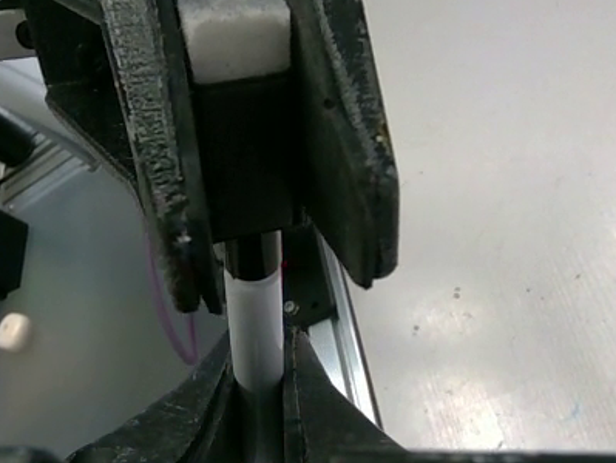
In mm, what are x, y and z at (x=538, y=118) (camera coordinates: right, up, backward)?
(182, 89, -492)

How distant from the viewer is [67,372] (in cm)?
65.3

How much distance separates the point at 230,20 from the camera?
6.5 cm

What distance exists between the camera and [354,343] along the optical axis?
1.589ft

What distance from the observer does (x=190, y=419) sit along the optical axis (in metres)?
0.09

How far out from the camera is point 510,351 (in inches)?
16.51

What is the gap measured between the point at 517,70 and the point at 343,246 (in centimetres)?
50.5

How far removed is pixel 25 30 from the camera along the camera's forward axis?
0.13 metres

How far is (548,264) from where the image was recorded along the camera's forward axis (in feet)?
1.42

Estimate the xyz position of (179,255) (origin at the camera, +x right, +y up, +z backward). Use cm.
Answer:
(-1.3, -0.2, -6.0)

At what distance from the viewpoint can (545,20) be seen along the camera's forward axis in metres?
0.53

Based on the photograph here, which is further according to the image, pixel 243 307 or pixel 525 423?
pixel 525 423

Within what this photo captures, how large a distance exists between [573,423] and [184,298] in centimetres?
38.0

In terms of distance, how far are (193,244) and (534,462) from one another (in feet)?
0.12

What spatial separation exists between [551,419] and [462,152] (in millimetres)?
228

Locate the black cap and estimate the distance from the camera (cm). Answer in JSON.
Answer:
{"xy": [238, 155], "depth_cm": 7.4}

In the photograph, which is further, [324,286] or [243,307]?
[324,286]

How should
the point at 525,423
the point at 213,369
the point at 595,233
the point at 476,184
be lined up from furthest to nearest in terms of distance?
the point at 476,184 → the point at 595,233 → the point at 525,423 → the point at 213,369
